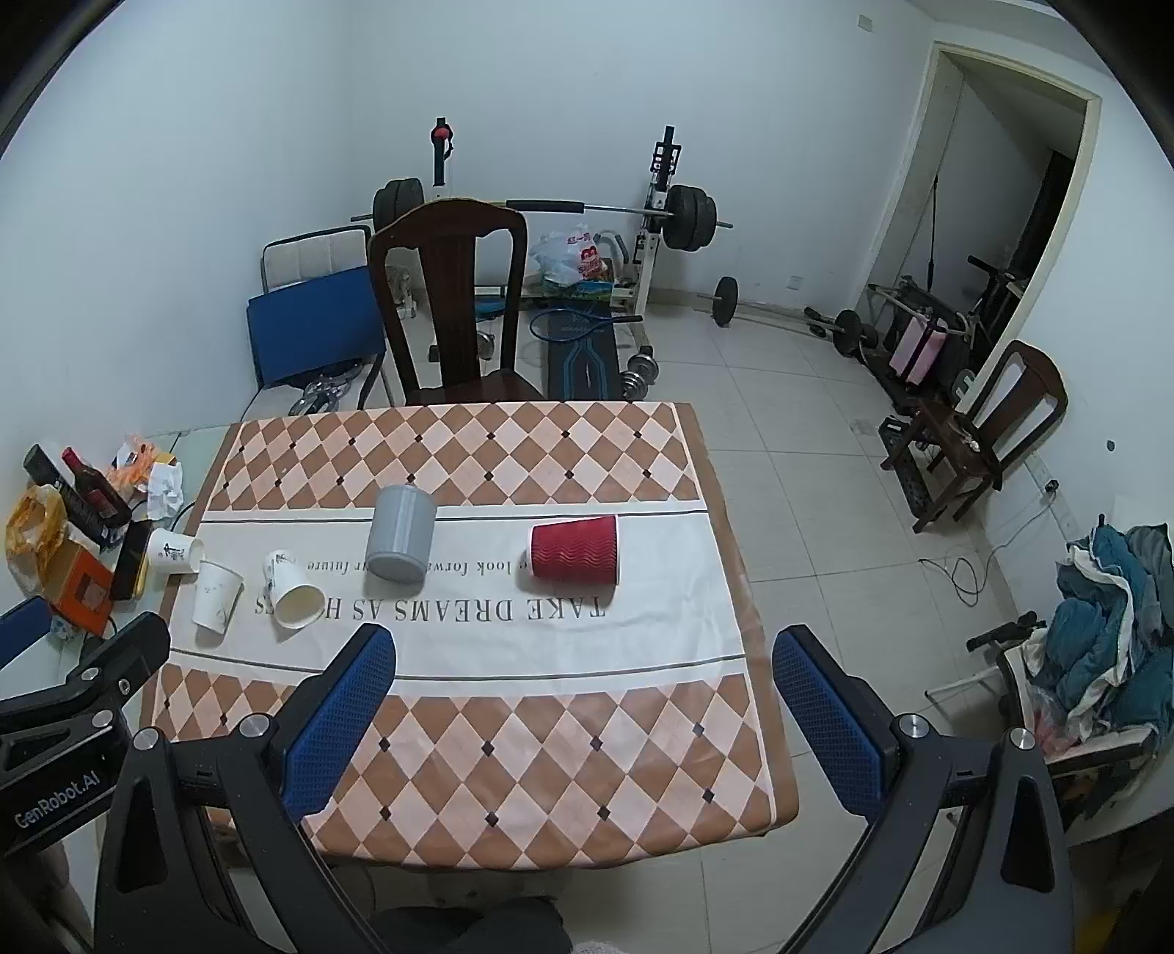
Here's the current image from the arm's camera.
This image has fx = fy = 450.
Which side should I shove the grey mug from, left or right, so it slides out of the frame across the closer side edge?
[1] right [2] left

[1]

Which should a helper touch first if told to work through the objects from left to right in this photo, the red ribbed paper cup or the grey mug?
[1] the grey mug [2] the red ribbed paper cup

[1]

